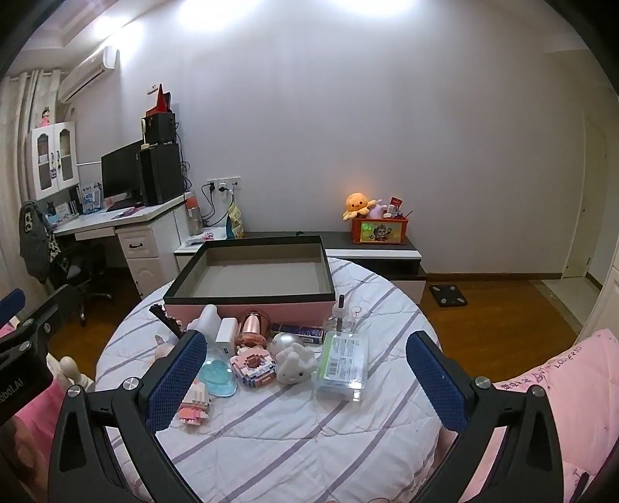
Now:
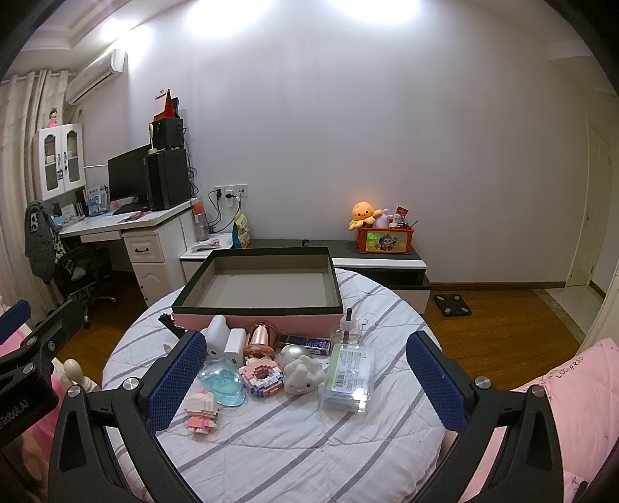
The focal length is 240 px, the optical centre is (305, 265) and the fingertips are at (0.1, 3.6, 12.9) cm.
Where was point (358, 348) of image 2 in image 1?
[351, 336]
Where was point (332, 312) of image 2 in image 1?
[324, 299]
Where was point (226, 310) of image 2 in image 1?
[218, 300]
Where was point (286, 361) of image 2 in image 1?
[278, 349]
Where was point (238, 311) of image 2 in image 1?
[229, 300]
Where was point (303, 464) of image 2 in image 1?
[297, 455]
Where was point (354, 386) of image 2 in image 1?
[347, 374]
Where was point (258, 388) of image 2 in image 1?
[250, 378]
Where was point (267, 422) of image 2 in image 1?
[259, 412]
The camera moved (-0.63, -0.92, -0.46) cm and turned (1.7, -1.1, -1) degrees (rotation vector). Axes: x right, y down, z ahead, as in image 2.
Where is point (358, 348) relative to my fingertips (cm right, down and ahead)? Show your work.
Match in image 1: (351, 336)
Lens distortion: small
Corrected for the turn = (351, 336) rotated by (-1.7, 1.1, 1) degrees = (355, 345)
Parallax in x = 355 - 358 = -3 px, too small to triangulate
Depth ≈ 30.2 cm
Right of the camera ≈ 7.2 cm
Down from the camera ≈ 11.2 cm
From the fingertips = (right, down, depth) - fingertips = (7.2, 11.2, 30.2) - (0.1, 3.6, 12.9) = (7.1, 7.6, 17.3) cm
Would the fingertips close on that exact spot? no
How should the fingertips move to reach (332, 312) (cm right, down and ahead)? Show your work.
Match in image 1: (324, 299)
Lens distortion: small
Corrected for the turn = (324, 299) rotated by (-1.7, 1.1, 1) degrees = (328, 307)
Parallax in y = 307 - 312 = -5 px, too small to triangulate
Depth ≈ 34.9 cm
Right of the camera = (x - centre x) * depth / focal length = (332 - 305) * 34.9 / 240 = 3.9 cm
Down from the camera = (y - centre y) * depth / focal length = (312 - 265) * 34.9 / 240 = 6.8 cm
From the fingertips = (right, down, depth) - fingertips = (3.9, 6.8, 34.9) - (0.1, 3.6, 12.9) = (3.8, 3.2, 22.0) cm
Would the fingertips close on that exact spot? no
